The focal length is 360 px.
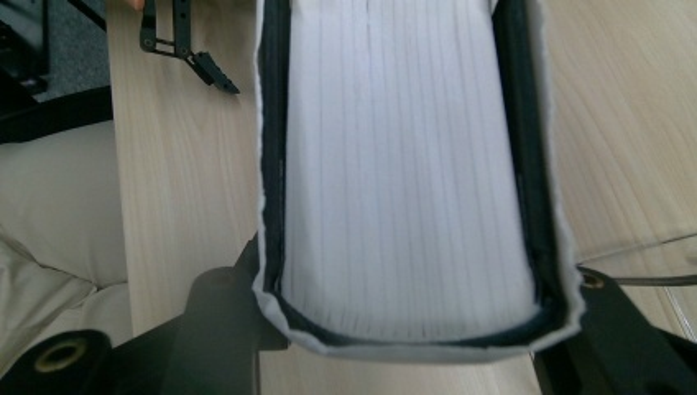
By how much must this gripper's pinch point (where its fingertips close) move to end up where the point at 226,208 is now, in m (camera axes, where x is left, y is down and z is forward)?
(0.101, 0.002, 0.158)

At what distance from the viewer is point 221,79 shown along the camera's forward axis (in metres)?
0.269

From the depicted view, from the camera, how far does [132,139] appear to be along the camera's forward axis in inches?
11.35

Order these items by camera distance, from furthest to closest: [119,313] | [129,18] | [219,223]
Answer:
1. [119,313]
2. [129,18]
3. [219,223]

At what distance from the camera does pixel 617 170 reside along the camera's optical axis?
26.2cm

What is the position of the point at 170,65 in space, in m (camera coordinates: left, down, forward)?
(0.153, -0.113, 0.306)

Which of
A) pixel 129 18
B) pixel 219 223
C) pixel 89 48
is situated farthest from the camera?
pixel 89 48

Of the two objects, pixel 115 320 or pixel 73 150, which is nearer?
pixel 115 320

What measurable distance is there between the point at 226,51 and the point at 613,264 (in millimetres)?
341

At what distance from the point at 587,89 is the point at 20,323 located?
0.511 meters

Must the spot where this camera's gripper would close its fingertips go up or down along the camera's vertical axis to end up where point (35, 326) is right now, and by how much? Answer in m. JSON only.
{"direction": "down", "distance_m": 0.109}

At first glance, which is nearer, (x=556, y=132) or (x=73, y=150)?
(x=556, y=132)

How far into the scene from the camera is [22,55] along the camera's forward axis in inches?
45.55

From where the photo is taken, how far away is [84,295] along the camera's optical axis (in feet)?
1.169

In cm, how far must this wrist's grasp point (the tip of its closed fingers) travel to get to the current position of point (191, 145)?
22.4

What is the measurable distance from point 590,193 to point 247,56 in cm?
29.1

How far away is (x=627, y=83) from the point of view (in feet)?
0.915

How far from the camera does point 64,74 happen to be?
1.134 m

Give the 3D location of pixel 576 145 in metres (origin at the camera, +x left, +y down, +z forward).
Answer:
(-0.173, -0.039, 0.268)

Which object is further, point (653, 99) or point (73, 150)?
point (73, 150)

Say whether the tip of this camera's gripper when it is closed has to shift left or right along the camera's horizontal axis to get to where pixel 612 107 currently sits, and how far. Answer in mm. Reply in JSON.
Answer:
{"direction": "right", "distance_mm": 196}

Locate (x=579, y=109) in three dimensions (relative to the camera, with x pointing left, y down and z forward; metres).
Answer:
(-0.180, -0.068, 0.276)

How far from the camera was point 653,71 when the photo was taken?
28.0 cm

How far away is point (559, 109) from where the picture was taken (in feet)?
0.907

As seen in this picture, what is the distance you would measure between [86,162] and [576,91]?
45.9 centimetres

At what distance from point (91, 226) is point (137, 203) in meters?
0.124

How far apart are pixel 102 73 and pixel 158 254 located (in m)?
1.152
